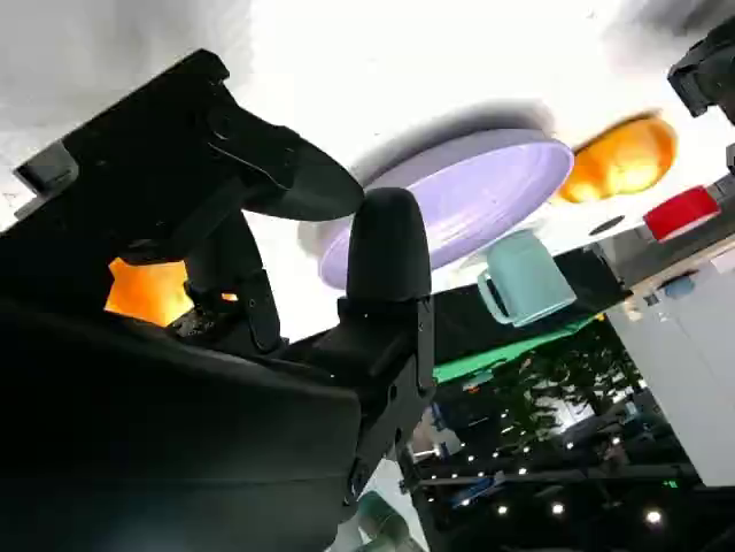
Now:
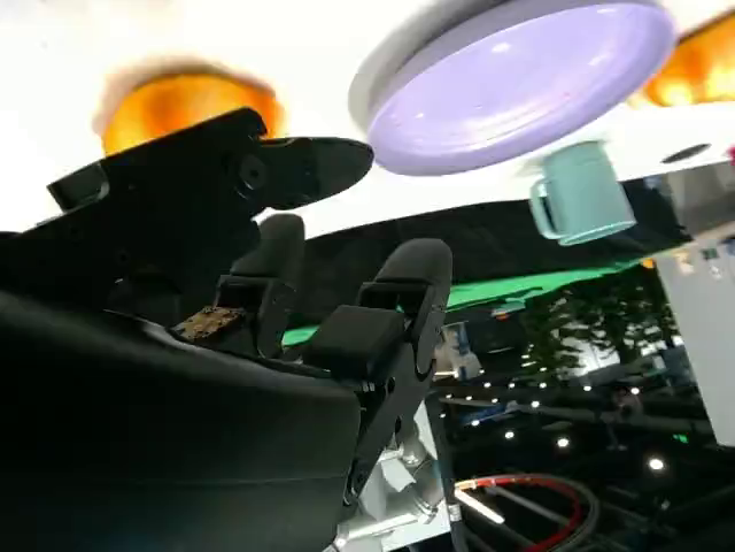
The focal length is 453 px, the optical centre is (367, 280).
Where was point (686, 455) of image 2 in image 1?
[679, 502]
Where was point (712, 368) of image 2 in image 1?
[681, 408]
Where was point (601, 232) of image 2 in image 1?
[547, 312]
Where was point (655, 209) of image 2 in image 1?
[593, 271]
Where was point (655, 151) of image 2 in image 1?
[580, 228]
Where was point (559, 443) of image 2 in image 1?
[554, 510]
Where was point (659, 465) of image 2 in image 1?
[657, 517]
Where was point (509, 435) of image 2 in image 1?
[502, 510]
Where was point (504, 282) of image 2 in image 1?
[470, 359]
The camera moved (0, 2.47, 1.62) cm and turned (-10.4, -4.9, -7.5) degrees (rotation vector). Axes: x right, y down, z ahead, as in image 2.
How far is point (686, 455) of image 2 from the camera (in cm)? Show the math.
Same point in image 1: (679, 502)
Lens distortion: small
Corrected for the turn = (679, 502) rotated by (10.4, 4.9, 7.5) degrees = (685, 457)
Disparity in y = 457 - 455 = 2 px, too small to triangulate
Estimated depth: about 361.3 cm
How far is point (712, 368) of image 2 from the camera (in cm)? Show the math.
Same point in image 1: (681, 408)
Lens distortion: small
Corrected for the turn = (681, 408) rotated by (10.4, 4.9, 7.5) degrees = (712, 371)
Disparity in y = 371 - 368 = 3 px, too small to triangulate
Estimated depth: about 230.4 cm
